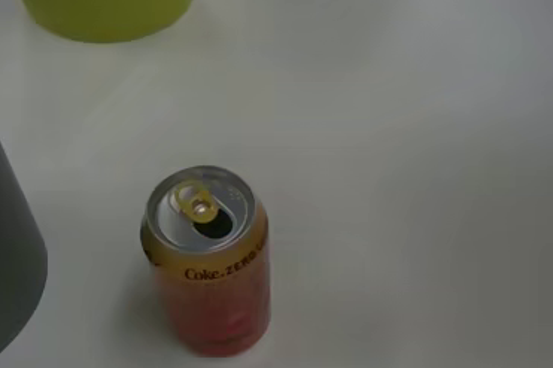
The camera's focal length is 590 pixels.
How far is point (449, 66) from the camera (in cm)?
55.7
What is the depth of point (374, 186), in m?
0.47
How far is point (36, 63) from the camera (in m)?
0.51
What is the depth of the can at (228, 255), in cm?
30.7
